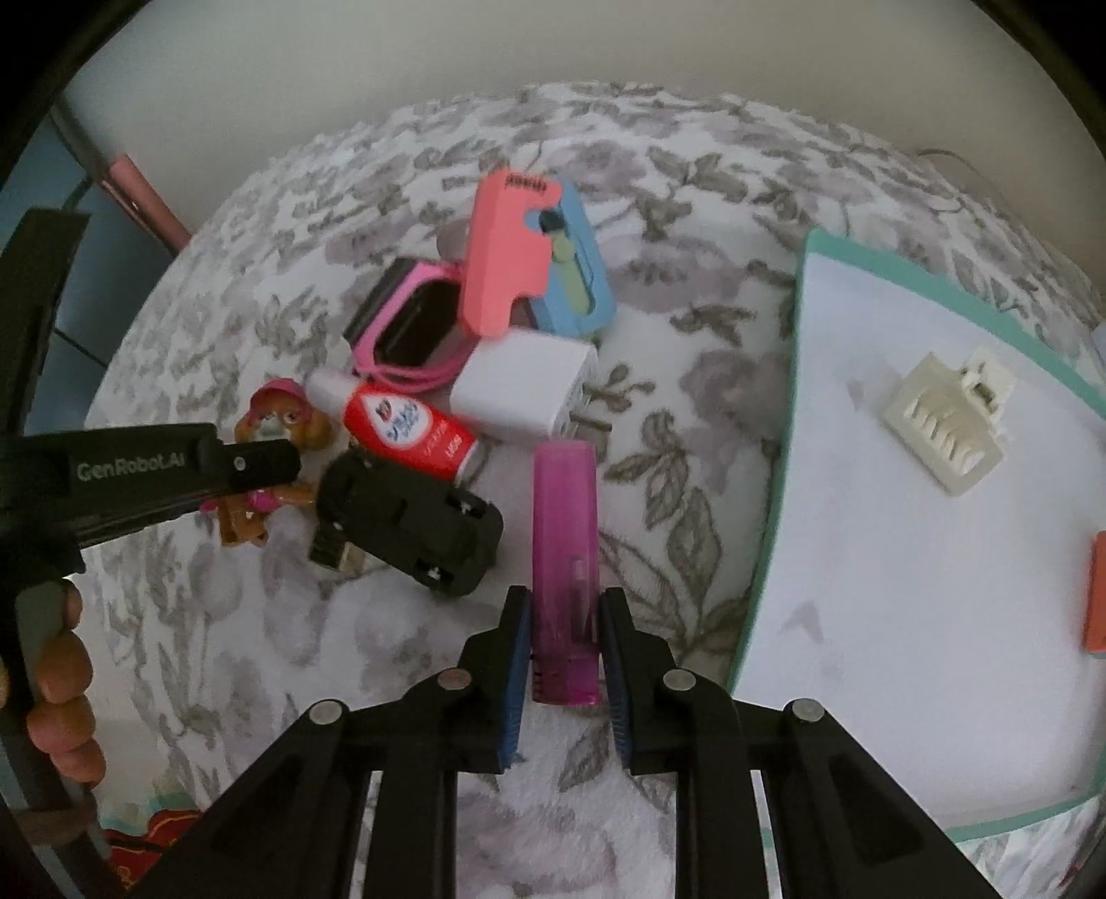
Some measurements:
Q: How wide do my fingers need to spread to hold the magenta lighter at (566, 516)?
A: 1.8cm
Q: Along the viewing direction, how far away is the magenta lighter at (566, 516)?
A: 12.3cm
